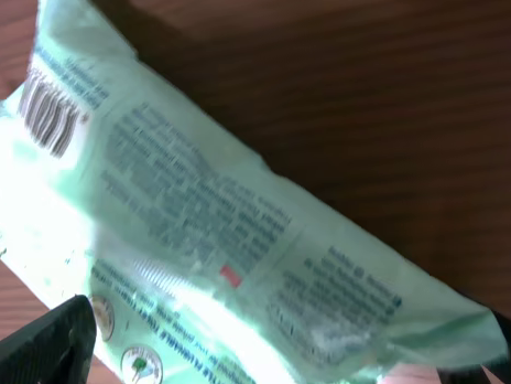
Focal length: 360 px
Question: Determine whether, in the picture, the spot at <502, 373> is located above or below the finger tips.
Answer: Below

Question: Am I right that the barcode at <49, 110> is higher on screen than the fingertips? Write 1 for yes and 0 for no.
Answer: 1

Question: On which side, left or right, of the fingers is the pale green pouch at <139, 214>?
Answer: Left

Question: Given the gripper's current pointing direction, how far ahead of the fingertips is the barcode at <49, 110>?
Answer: 1.9 cm

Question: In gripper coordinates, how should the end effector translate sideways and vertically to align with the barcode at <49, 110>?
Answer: Left by 5.1 cm / up by 5.2 cm

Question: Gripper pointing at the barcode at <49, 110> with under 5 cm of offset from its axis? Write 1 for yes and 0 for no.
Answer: 0

